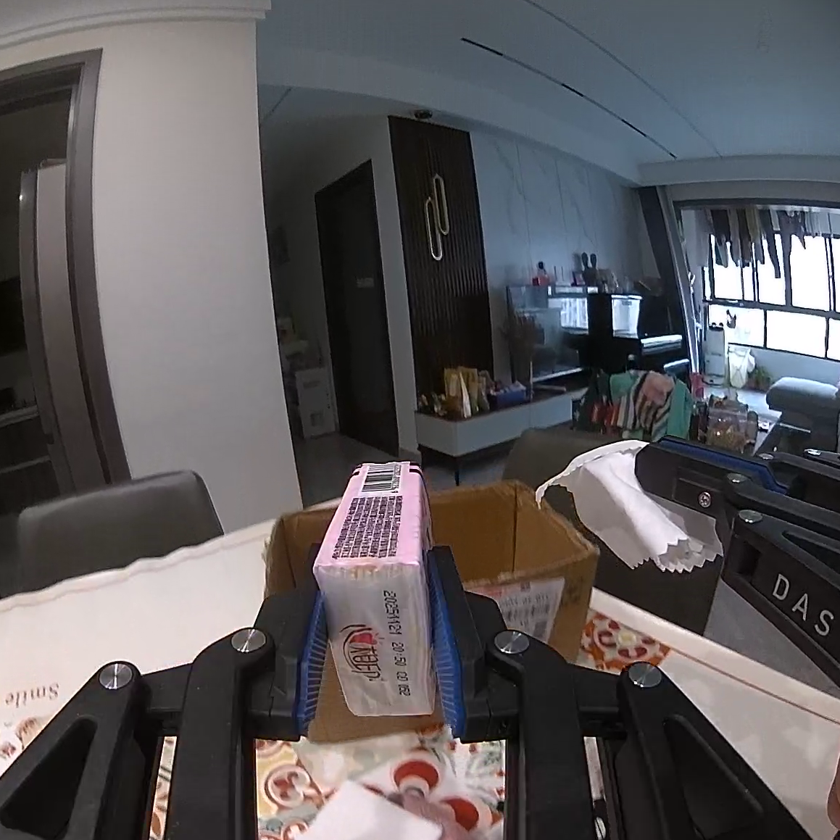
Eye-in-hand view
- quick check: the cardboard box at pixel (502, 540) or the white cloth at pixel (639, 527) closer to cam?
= white cloth
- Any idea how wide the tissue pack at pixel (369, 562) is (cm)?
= 2.4
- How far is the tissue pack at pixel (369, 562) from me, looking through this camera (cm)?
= 9.4
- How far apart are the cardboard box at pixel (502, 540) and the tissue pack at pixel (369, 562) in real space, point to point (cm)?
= 36.1
